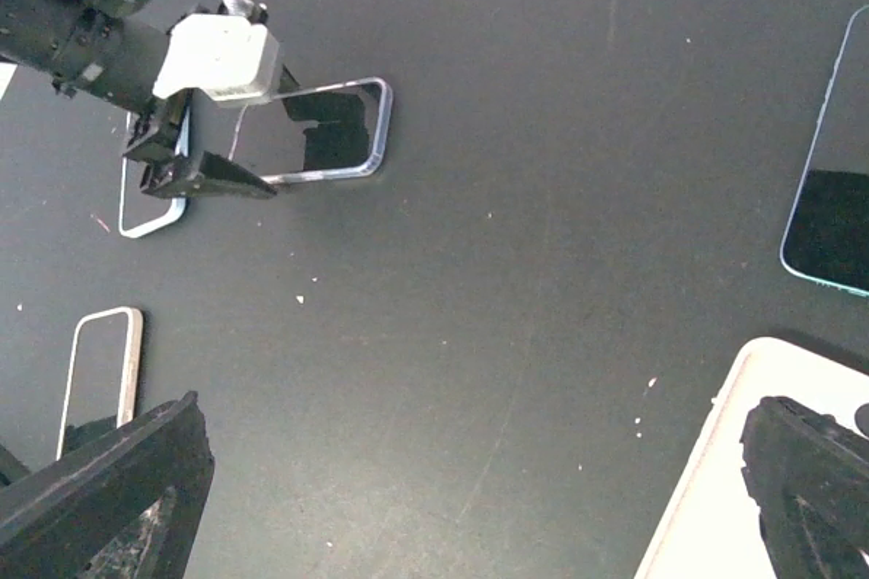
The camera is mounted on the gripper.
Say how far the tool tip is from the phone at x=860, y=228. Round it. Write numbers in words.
Twenty-six centimetres.
